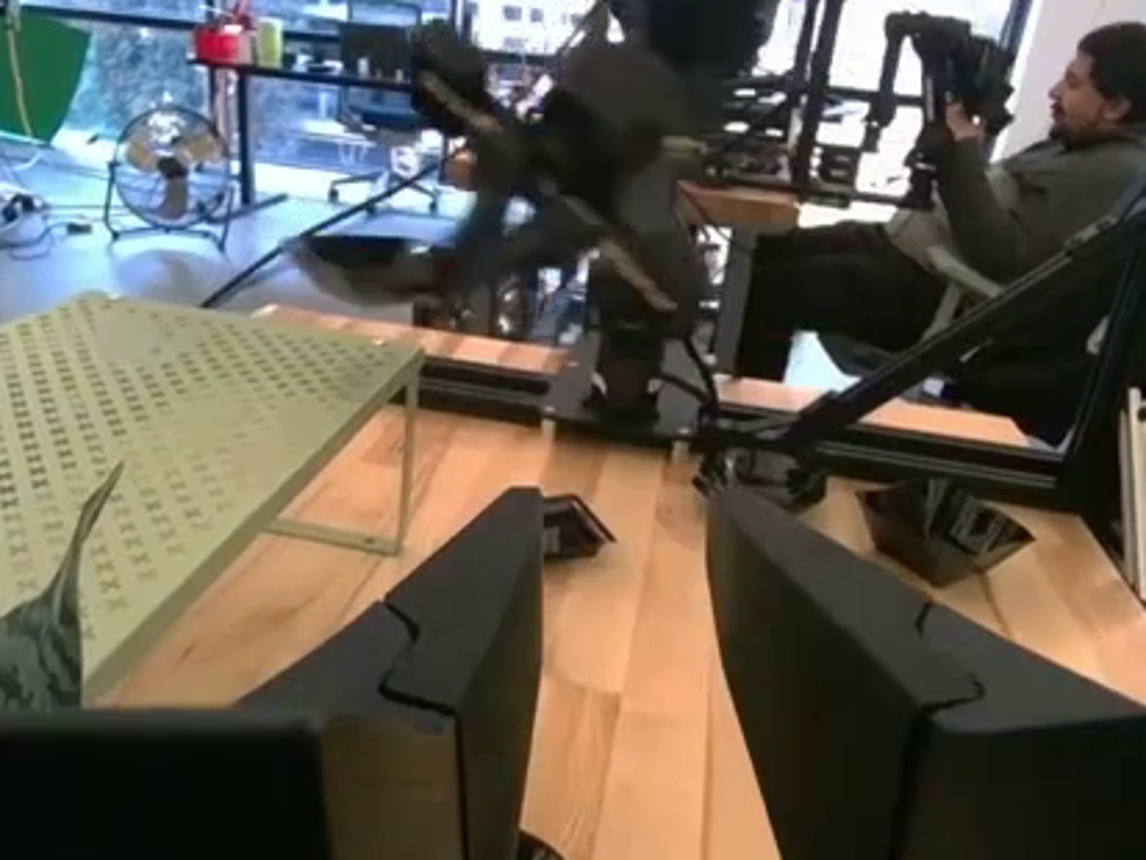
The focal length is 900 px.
camera to the fan at (170, 159) distance pls
Give it in feet. 13.6 ft.
What would you say the width of the fan at (170, 159) is, in feet? 1.8 ft.
